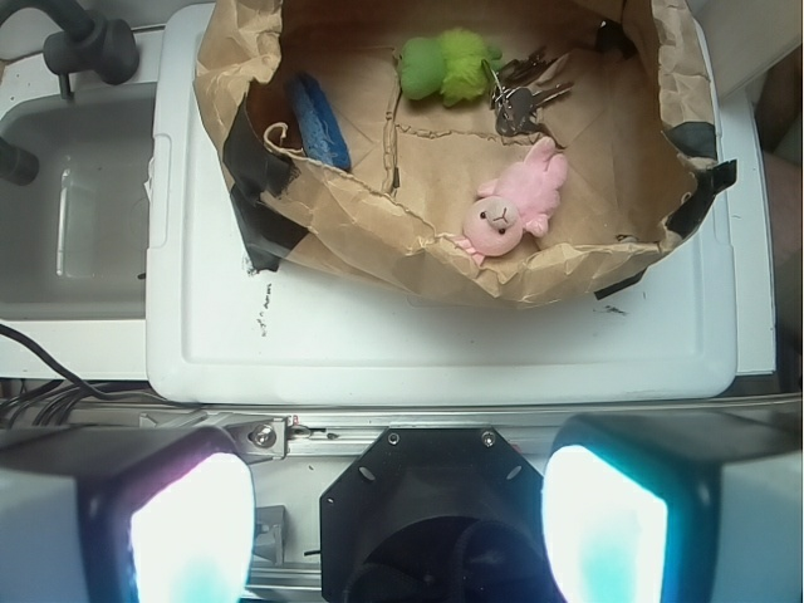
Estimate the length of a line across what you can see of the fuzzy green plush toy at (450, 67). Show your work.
True size ≈ 4.3 cm
Endpoints: (442, 33), (458, 101)
Size in the image = √((458 - 442)² + (101 - 33)²) = 70 px
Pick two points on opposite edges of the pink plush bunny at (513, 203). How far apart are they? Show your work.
True size ≈ 4.6 cm
Endpoints: (495, 180), (540, 236)
Size in the image = √((540 - 495)² + (236 - 180)²) = 72 px
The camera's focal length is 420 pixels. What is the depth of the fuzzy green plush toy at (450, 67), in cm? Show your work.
Distance = focal length × true size / size in the image = 420 × 4.3 / 70 = 25.8 cm
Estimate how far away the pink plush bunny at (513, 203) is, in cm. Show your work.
Distance = focal length × true size / size in the image = 420 × 4.6 / 72 = 26.8 cm
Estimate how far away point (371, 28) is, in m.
0.282
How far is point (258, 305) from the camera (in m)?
0.280
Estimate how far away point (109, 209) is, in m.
0.367
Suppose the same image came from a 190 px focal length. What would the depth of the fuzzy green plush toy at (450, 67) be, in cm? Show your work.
Distance = focal length × true size / size in the image = 190 × 4.3 / 70 = 11.7 cm
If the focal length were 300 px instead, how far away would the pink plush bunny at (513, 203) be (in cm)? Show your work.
Distance = focal length × true size / size in the image = 300 × 4.6 / 72 = 19.2 cm
